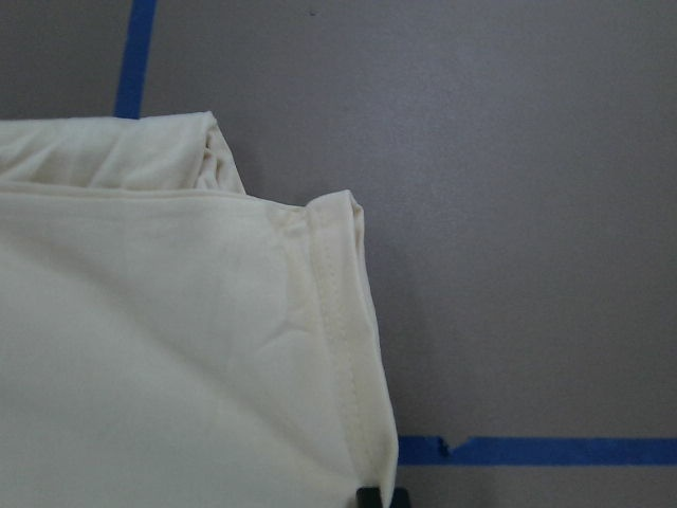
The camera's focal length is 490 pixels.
Find out if the spot at pixel <78, 115> is farther than 43 cm from the camera
Yes or no?
Answer: No
what is distance of the spot at pixel <350, 228> to the camera
Answer: 18.6 cm
Quick sanity check: the spot at pixel <351, 490> more than 6 cm out from the camera? Yes or no?
Answer: Yes
In this picture, how far from the camera is the spot at pixel <74, 288>?
Answer: 17.5 cm
